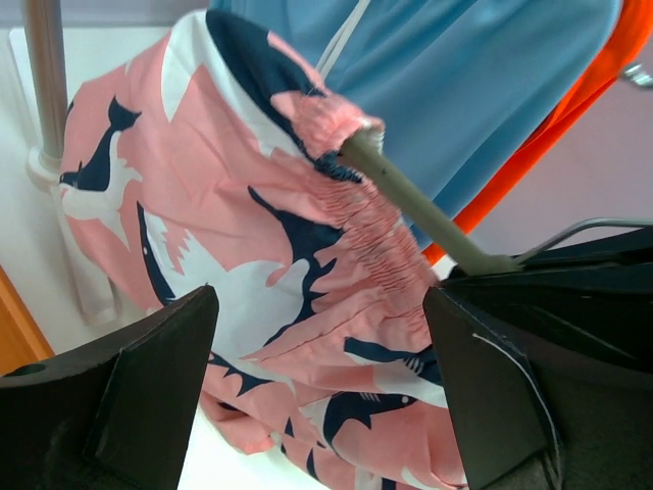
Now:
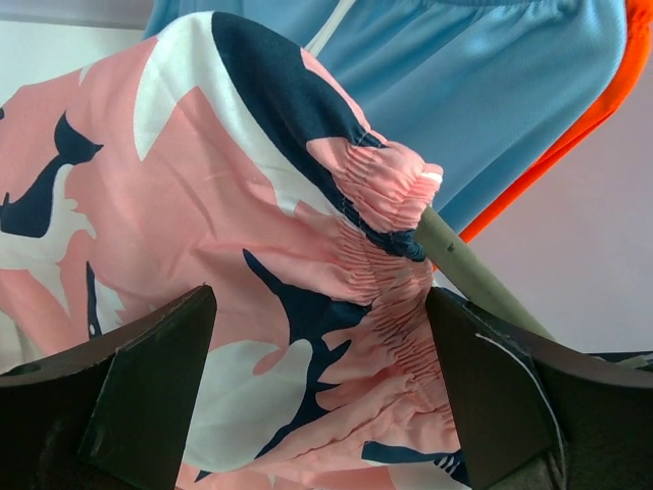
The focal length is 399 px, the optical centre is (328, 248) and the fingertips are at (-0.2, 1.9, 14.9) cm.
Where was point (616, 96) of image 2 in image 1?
[629, 50]
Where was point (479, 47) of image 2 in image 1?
[488, 15]
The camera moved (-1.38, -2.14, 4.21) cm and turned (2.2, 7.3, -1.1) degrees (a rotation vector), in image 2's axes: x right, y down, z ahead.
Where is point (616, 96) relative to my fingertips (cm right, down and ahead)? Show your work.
In image 1: (629, 50)
Lens distortion: small
Without the rotation = (629, 50) rotated by (-2.2, -7.3, 1.1) degrees = (555, 88)
Parallax in x = 555 - 616 = -61 px
Pixels from centre = 555 - 328 = 227 px
Depth = (focal length × move right - pixels from centre × move ahead) / parallax = (399 × (-1.38) - 227 × 4.21) / (-61) = (-550.62 - 955.67) / (-61) = -1506.29 / (-61) = 24.7 cm
Right of the camera ≈ 18.1 cm
Down from the camera ≈ -9.6 cm
Offset = (right, down, depth) - fingertips = (18.1, -9.6, 24.7) - (-0.2, 1.9, 14.9) = (18.3, -11.5, 9.8) cm
Is that point where the fingertips would close? no
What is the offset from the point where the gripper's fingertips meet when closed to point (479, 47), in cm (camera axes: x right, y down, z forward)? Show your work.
In image 1: (488, 15)
Lens distortion: small
Without the rotation = (488, 15) rotated by (-2.2, -7.3, 1.1) degrees = (433, 47)
Parallax in x = 433 - 479 = -46 px
Pixels from centre = 433 - 328 = 105 px
Depth = (focal length × move right - pixels from centre × move ahead) / parallax = (399 × (-1.38) - 105 × 4.21) / (-46) = (-550.62 - 442.05) / (-46) = -992.67 / (-46) = 21.6 cm
Right of the camera ≈ 8.3 cm
Down from the camera ≈ -11.0 cm
Offset = (right, down, depth) - fingertips = (8.3, -11.0, 21.6) - (-0.2, 1.9, 14.9) = (8.5, -12.9, 6.7) cm
Is that point where the fingertips would close? no
